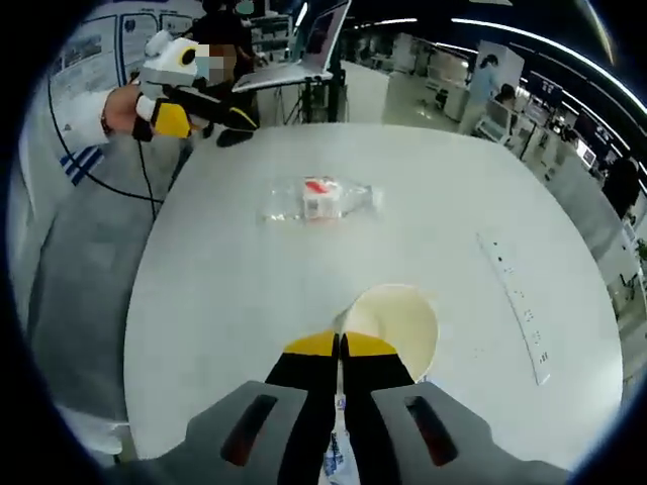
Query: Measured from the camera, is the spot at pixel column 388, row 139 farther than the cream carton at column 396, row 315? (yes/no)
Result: yes
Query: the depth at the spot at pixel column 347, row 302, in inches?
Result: Depth: 9.3 in.
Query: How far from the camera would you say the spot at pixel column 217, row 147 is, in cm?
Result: About 46.0 cm.
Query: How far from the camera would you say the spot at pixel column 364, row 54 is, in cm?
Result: 365.4 cm from the camera.
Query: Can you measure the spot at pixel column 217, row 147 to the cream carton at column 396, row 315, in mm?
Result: Around 554 mm.
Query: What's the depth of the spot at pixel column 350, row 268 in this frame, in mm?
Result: Close to 267 mm.
